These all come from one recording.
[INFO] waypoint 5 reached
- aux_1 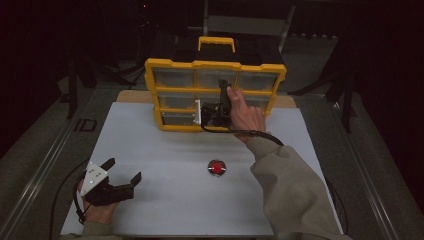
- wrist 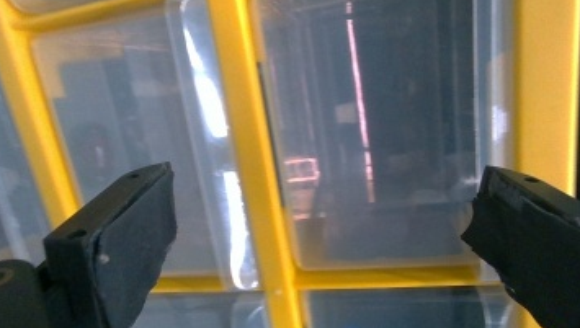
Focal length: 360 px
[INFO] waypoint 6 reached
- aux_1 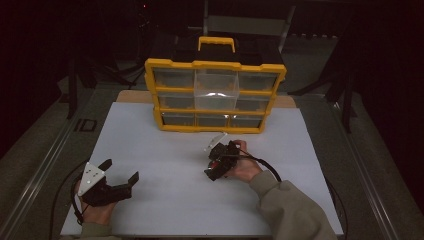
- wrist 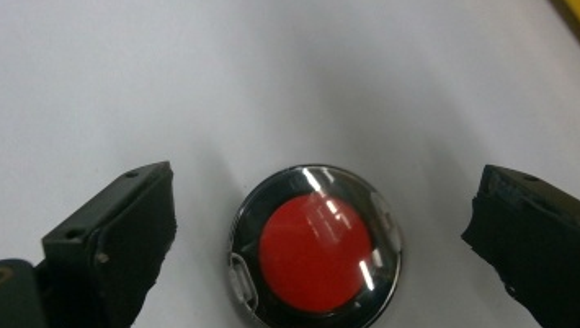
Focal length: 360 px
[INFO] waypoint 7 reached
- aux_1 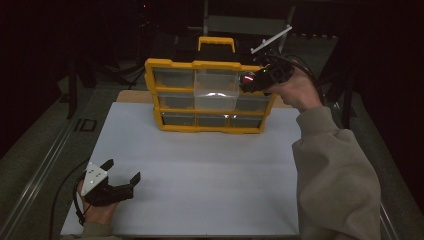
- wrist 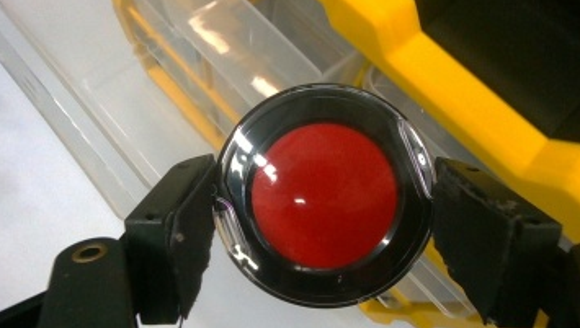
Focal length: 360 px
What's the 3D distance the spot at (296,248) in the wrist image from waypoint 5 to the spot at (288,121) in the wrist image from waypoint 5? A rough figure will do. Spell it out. five centimetres
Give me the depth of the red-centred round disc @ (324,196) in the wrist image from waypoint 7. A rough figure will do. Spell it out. eight centimetres
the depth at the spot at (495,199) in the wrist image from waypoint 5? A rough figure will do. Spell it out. nine centimetres
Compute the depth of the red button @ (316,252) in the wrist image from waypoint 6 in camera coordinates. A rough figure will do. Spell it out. thirteen centimetres
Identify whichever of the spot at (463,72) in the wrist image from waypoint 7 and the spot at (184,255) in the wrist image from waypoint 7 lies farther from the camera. the spot at (463,72) in the wrist image from waypoint 7
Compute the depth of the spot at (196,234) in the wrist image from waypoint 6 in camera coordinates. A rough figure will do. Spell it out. thirteen centimetres
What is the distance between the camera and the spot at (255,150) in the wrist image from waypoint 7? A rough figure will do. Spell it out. nine centimetres
